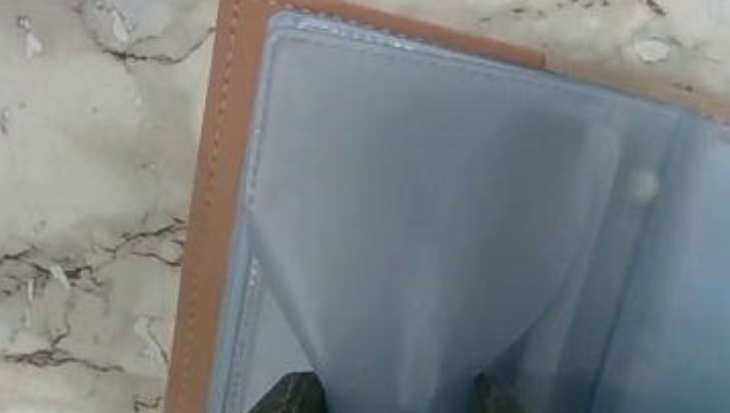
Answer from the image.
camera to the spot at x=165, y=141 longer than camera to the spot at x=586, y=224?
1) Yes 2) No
1)
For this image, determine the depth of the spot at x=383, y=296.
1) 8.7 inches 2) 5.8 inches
2)
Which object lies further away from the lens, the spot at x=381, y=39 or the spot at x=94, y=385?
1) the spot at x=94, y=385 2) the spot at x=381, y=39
1)
